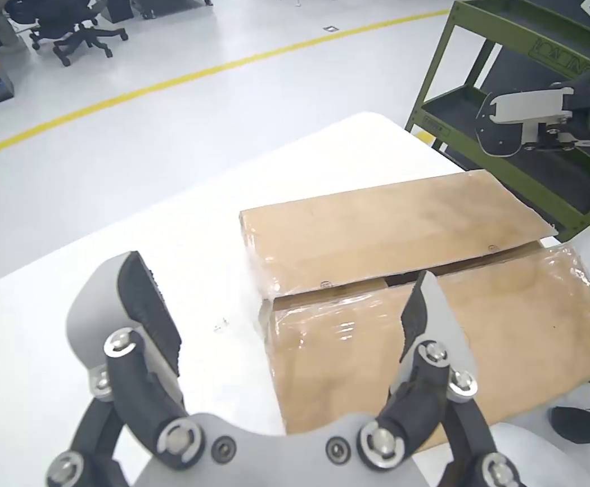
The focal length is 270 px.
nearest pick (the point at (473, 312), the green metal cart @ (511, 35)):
point at (473, 312)
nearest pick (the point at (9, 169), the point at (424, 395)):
point at (424, 395)
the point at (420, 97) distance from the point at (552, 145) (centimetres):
92.1
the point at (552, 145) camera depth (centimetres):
22.4
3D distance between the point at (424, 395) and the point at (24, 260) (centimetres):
162.9
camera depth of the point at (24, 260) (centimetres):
110.5
